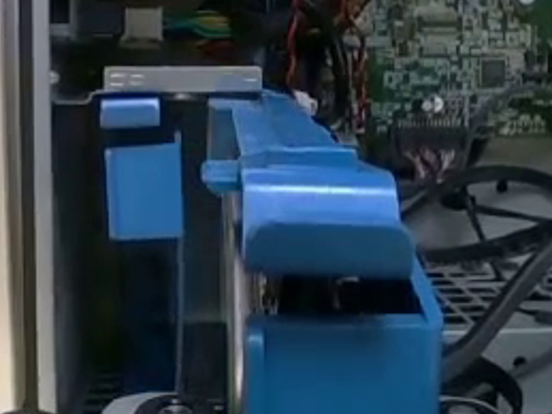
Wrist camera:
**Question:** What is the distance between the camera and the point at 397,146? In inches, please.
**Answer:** 14.9

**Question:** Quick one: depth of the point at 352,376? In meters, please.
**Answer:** 0.101

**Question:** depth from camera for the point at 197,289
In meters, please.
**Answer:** 0.258

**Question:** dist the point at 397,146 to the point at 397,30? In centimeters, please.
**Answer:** 5.1

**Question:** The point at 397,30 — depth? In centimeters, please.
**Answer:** 37.0

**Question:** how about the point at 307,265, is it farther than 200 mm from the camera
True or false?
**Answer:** False.

